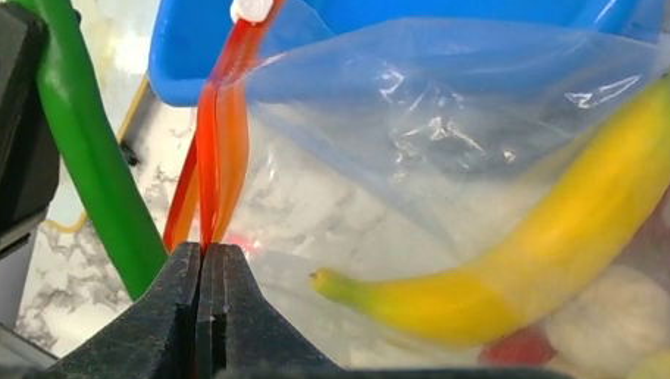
1. Can you tell how far point (207, 271) is from the camera?
122 mm
2. From the camera's point of view, is point (59, 143) more than 400 mm away?
No
3. How far does point (160, 294) lie from the point of view of this shot?
105 mm
4. If I'm looking through this camera, how far away is point (109, 369)?
74 mm
5. Based on this photo, what's the distance between point (178, 18) and point (160, 294)?
359 mm
